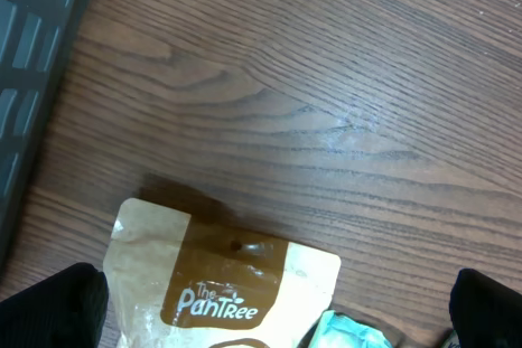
How much must you move, and which ways, to put your fingers on the tan PanTree pouch (inches)? Return JSON. Use signs: + is right and up and forward.
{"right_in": -1.3, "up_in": -4.0, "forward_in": 3.8}
